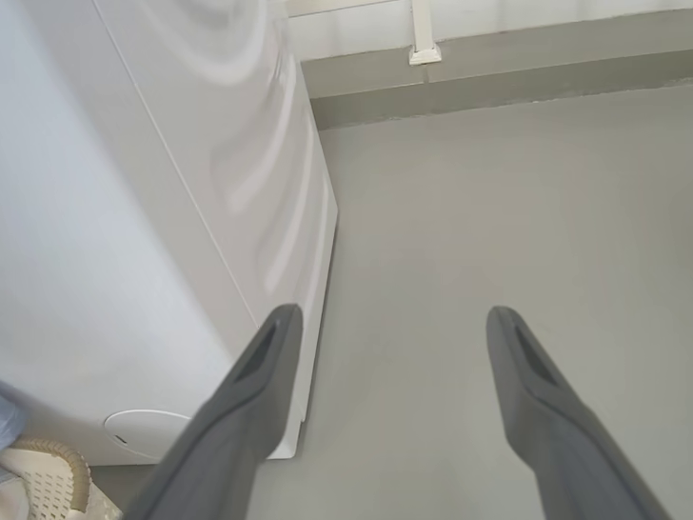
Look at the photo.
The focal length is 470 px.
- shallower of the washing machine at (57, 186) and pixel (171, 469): pixel (171, 469)
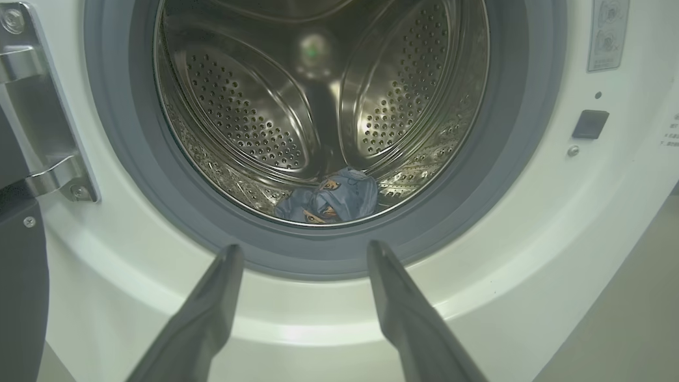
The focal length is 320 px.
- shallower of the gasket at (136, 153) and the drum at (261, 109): the gasket
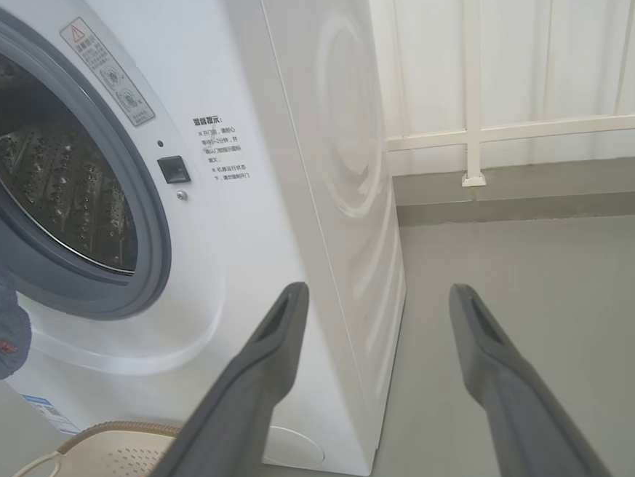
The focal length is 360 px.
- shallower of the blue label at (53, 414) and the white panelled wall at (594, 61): the blue label
